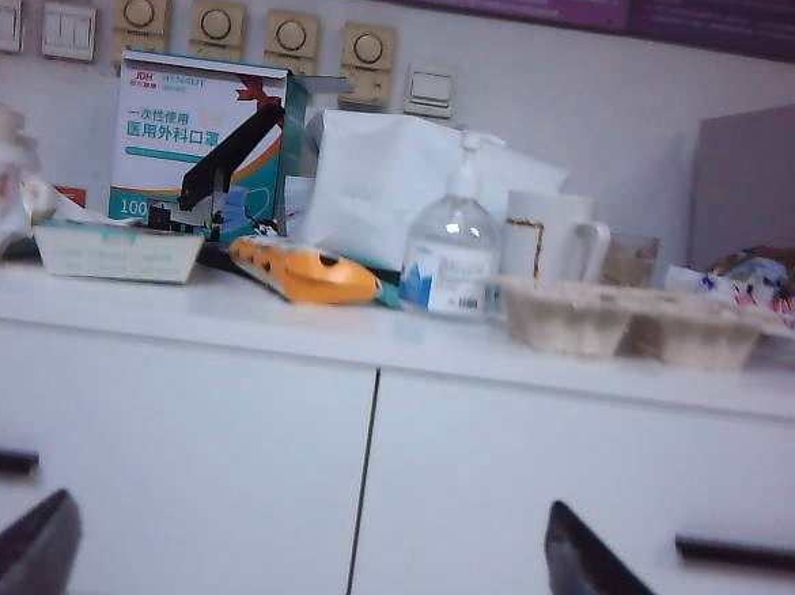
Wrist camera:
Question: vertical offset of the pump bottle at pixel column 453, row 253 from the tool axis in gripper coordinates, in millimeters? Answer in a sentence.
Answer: For the arm to point straight at the pump bottle at pixel column 453, row 253, its up/down shift in the gripper frame is 177 mm down.

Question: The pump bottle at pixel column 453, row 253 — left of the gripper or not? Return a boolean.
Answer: false

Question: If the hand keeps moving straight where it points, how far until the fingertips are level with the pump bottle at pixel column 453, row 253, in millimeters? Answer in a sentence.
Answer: Along the gripper's pointing direction, the pump bottle at pixel column 453, row 253 lies ahead of the fingertips by 383 mm.

